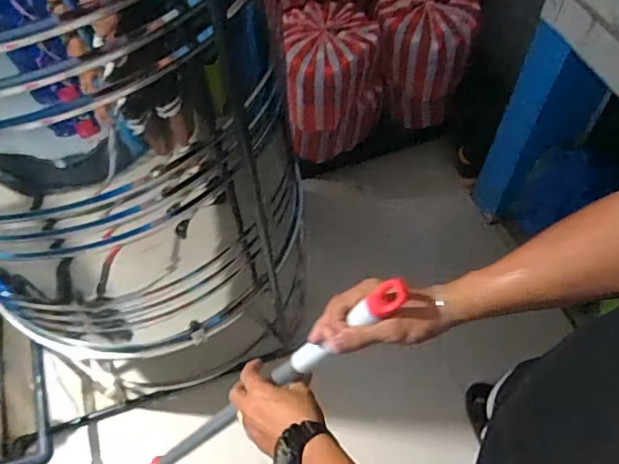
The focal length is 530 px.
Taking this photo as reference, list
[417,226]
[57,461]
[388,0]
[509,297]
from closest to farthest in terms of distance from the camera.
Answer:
[509,297] → [57,461] → [388,0] → [417,226]

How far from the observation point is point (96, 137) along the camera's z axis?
0.781 meters

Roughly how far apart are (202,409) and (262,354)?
22.7 cm

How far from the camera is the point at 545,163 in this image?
1501mm

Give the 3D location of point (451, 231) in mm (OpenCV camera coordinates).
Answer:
(488, -2, 1828)

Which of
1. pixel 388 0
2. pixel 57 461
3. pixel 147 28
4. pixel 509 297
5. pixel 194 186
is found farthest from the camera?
pixel 388 0

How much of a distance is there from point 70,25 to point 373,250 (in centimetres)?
142.5

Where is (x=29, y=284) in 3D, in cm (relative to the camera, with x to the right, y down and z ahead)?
(-52.4, 9.8, 100.8)

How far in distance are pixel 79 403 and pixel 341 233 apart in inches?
37.24

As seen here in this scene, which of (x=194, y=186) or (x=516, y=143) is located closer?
(x=194, y=186)

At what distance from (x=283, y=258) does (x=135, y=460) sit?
70.6 cm

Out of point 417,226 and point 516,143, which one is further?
point 417,226

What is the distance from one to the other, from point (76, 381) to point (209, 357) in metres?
0.391

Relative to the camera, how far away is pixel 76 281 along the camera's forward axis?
39.73 inches

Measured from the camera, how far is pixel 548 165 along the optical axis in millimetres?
1504

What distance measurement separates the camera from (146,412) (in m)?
1.497

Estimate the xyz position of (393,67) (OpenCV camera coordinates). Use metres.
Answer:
(0.253, -0.493, 1.595)

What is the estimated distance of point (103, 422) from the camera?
1480 millimetres

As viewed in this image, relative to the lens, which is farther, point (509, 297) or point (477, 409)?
point (477, 409)

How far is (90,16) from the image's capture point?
0.546 metres

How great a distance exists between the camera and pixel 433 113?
1.794 meters

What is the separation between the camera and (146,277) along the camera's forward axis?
1.226 metres

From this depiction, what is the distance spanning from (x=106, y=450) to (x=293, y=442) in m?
1.108
